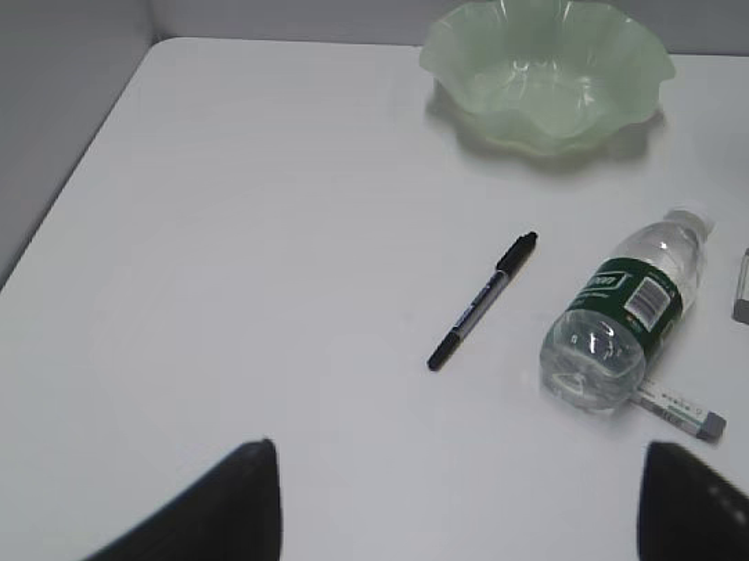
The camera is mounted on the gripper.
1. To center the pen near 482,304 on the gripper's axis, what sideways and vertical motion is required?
Right: 22 mm, down: 84 mm.
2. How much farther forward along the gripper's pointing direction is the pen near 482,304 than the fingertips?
About 324 mm.
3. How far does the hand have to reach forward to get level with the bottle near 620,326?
About 251 mm.
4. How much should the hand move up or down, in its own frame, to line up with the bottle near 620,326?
Down: 69 mm.
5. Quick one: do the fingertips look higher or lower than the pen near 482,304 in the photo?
Lower.
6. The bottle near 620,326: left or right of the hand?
Right.
